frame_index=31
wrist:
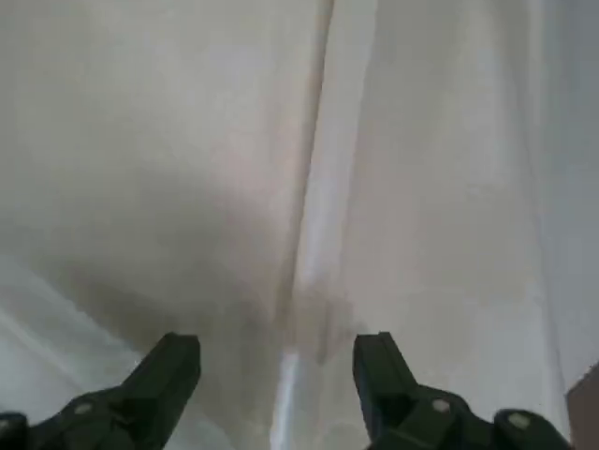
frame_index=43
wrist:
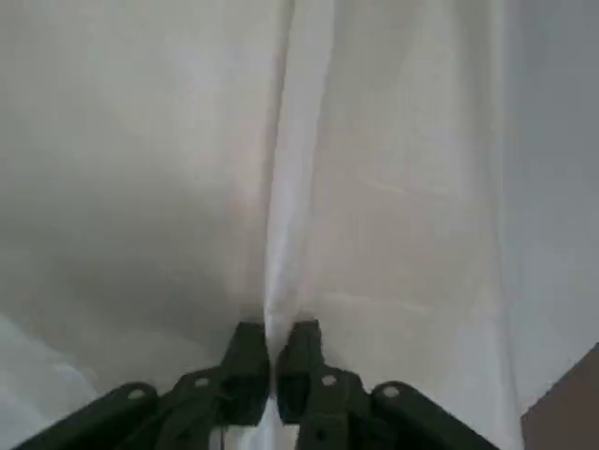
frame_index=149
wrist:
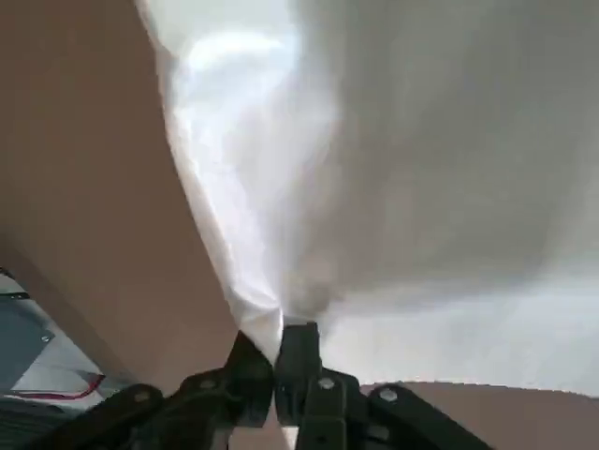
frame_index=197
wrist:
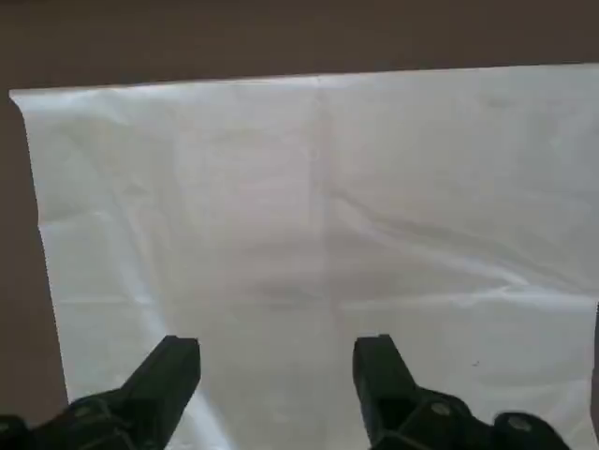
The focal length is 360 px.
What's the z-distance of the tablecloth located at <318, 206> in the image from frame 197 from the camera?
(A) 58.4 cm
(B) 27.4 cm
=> A
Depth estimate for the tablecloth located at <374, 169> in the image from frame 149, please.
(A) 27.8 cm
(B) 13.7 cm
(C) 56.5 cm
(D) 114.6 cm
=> B
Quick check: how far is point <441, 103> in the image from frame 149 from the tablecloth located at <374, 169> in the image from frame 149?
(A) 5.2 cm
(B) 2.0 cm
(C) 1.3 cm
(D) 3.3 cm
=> D
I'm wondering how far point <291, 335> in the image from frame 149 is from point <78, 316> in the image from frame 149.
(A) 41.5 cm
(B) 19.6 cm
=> B
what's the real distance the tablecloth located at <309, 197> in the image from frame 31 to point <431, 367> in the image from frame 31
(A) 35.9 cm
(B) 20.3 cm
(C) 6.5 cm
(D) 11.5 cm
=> D
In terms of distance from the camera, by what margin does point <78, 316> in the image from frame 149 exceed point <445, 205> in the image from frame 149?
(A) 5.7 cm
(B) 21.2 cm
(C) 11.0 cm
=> C
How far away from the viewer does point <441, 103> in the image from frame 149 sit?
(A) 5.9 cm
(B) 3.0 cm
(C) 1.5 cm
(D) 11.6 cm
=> D
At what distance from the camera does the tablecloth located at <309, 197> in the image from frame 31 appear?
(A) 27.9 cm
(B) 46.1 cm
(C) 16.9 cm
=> C
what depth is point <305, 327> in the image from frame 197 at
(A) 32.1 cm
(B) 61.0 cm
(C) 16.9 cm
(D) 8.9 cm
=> B
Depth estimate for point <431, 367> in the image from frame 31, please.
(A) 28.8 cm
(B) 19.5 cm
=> B
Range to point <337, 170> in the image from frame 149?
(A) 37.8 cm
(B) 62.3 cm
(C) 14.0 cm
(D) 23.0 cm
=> C
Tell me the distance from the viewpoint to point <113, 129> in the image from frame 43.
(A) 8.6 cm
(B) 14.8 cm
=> B
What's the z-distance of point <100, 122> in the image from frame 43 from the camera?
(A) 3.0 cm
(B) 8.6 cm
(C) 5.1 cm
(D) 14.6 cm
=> D
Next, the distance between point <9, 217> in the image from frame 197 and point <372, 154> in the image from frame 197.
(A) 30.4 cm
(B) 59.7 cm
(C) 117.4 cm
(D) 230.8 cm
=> B
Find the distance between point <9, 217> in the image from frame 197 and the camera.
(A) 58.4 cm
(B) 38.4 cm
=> A
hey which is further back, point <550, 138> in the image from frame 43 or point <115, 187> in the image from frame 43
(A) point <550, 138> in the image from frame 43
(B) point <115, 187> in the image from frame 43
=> A
